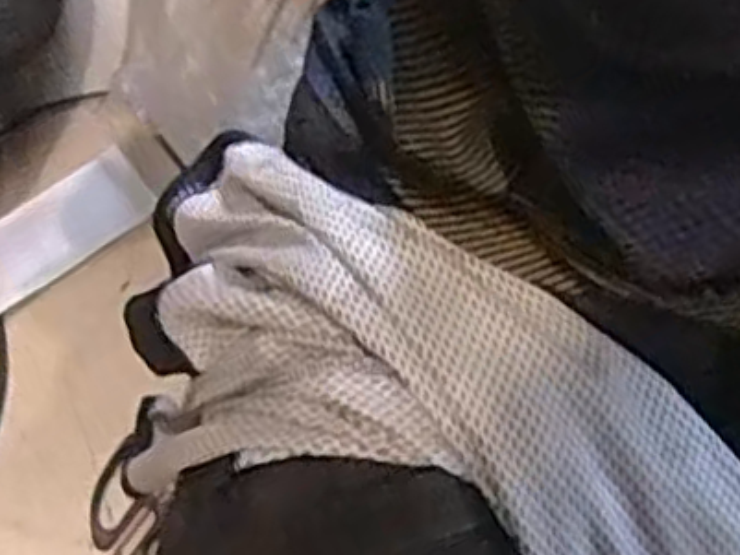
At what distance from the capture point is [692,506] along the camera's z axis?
0.419 m

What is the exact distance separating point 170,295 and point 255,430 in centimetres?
6.9

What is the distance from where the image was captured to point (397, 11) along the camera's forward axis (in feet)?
1.200

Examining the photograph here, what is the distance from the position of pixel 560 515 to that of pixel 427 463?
0.052m

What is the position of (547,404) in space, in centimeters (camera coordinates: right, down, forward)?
(6.2, 4.5, 40.6)

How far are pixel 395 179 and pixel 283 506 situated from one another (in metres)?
0.135

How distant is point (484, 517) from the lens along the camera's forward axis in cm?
38.7

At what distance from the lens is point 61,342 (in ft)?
2.365

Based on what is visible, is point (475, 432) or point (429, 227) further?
point (429, 227)

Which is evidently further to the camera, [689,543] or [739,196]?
[689,543]

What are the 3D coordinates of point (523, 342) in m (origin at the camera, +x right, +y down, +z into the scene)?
(0.054, 0.024, 0.412)

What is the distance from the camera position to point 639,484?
413mm

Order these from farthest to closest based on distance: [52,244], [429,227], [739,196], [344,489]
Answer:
[52,244] → [429,227] → [344,489] → [739,196]

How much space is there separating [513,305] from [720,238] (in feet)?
0.267

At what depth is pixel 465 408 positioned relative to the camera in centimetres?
39.5

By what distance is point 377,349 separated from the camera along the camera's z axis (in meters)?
0.398

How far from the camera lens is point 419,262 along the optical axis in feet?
1.373

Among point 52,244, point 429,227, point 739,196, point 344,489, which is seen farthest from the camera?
point 52,244

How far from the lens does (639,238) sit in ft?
1.242

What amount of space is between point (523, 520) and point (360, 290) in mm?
99

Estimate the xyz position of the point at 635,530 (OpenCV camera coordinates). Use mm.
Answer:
(94, 91, 411)

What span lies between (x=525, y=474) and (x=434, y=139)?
0.120m

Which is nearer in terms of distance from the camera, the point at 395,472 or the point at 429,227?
the point at 395,472
